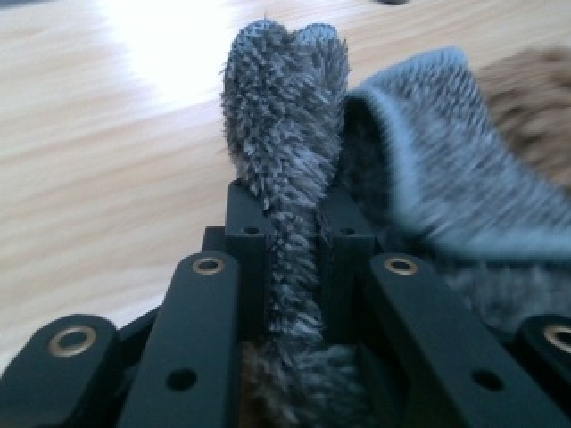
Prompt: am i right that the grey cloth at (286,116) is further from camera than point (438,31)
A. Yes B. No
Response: B

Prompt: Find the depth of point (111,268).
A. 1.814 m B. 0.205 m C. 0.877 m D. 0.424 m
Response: B

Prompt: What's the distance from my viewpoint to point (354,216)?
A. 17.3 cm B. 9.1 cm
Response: B

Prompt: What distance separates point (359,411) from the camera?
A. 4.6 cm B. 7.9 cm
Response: B

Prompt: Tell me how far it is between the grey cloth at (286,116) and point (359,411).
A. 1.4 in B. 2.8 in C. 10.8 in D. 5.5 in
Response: B

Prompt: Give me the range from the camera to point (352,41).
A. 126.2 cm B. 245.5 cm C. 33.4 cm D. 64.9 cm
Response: C

